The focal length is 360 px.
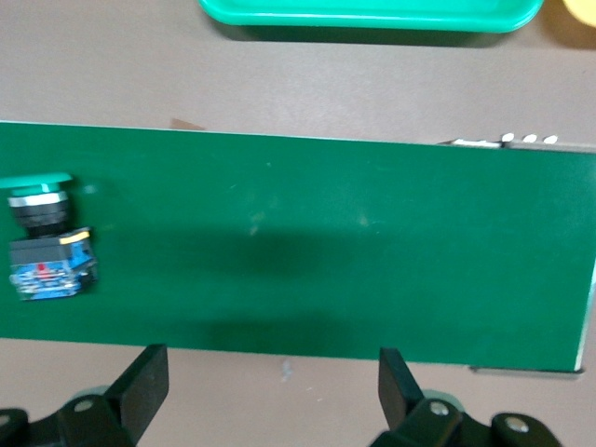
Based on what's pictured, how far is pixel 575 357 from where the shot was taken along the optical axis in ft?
0.820

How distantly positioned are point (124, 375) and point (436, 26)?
11.28 inches

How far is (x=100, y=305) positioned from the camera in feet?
0.815

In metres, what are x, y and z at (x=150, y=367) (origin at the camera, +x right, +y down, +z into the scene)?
(-0.056, 0.053, 0.133)

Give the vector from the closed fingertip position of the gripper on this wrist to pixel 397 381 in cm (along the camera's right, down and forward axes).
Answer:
(4.3, -0.7, -4.3)

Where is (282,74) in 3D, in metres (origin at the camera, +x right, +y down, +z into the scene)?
(-0.014, -0.121, 0.290)

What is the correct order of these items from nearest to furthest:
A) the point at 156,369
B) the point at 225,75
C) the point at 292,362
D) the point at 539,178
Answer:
the point at 156,369 → the point at 539,178 → the point at 225,75 → the point at 292,362

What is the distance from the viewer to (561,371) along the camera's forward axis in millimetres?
252

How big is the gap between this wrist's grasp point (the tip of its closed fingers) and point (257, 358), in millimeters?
177

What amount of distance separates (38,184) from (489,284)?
0.297m

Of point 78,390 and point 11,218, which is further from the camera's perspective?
point 78,390

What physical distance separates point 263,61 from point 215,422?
0.325m

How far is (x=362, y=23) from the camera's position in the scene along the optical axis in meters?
0.260

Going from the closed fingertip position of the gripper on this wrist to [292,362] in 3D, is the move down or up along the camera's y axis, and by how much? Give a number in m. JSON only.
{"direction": "down", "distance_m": 0.065}

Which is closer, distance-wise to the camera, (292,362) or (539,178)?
(539,178)

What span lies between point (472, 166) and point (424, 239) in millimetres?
56

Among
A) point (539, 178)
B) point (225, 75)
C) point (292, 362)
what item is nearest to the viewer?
point (539, 178)

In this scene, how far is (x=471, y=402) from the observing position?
0.329 metres

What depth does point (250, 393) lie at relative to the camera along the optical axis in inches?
13.08

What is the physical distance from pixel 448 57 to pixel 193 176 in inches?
8.64

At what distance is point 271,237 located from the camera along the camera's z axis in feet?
0.785

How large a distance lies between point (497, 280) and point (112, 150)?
26.9 cm

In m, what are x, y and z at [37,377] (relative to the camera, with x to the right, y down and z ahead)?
(-0.246, 0.143, 0.334)

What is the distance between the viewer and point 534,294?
9.54 inches

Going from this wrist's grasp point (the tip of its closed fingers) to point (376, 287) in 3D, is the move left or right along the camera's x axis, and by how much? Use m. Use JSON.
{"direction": "right", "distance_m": 0.062}

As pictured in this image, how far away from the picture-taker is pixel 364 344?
248 mm

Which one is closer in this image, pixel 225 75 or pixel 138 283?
pixel 138 283
